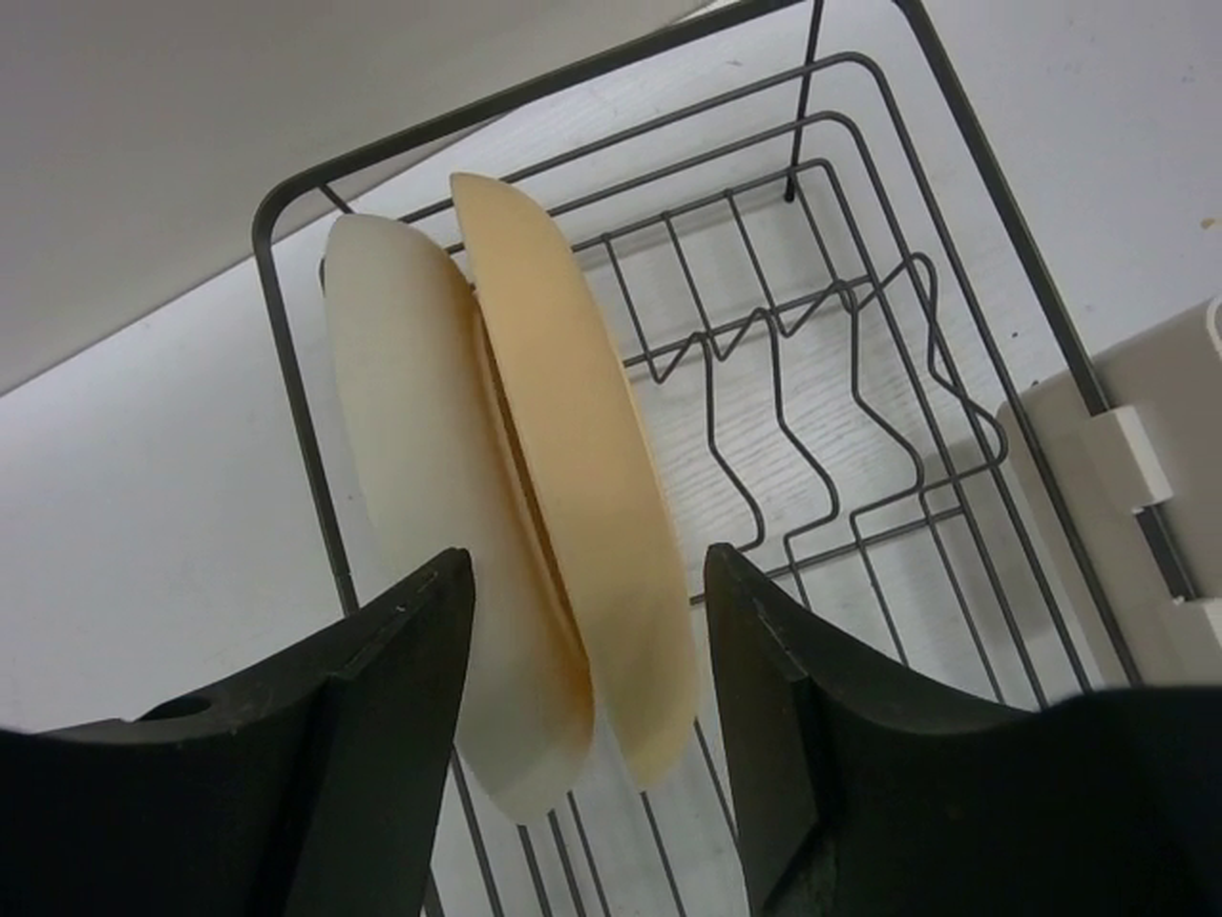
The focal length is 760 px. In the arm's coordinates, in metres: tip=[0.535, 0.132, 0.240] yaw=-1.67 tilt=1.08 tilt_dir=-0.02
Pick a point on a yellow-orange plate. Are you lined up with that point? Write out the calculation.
Yellow-orange plate: at (573, 440)
Where the gripper would land if lowered straight down: (593, 563)
Gap right in the picture ≈ -0.004 m
Gap up in the picture ≈ 0.026 m
Picture right, in the arm's axes = (cos(yaw), sin(yaw)) = (cos(-1.67), sin(-1.67)) = (-0.099, -0.995)
Picture up, in the arm's axes = (-sin(yaw), cos(yaw)) = (0.995, -0.099)
Move = gap right · picture right + gap up · picture up = -0.004 · (-0.099, -0.995) + 0.026 · (0.995, -0.099) = (0.026, 0.001) m
Target = tip + move = (0.535, 0.132) + (0.026, 0.001) = (0.561, 0.133) m
Length of the move = √(0.026² + 0.001²) = 0.026 m
Lined up (within 0.02 m)? 0.026 ≥ 0.02, so no
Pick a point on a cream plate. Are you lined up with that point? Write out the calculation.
Cream plate: at (409, 476)
Where the gripper would land if lowered straight down: (593, 563)
Gap right in the picture ≈ -0.038 m
Gap up in the picture ≈ 0.018 m
Picture right, in the arm's axes = (cos(yaw), sin(yaw)) = (cos(-1.67), sin(-1.67)) = (-0.099, -0.995)
Picture up, in the arm's axes = (-sin(yaw), cos(yaw)) = (0.995, -0.099)
Move = gap right · picture right + gap up · picture up = -0.038 · (-0.099, -0.995) + 0.018 · (0.995, -0.099) = (0.022, 0.036) m
Target = tip + move = (0.535, 0.132) + (0.022, 0.036) = (0.557, 0.168) m
Length of the move = √(0.022² + 0.036²) = 0.042 m
Lined up (within 0.02 m)? 0.042 ≥ 0.02, so no
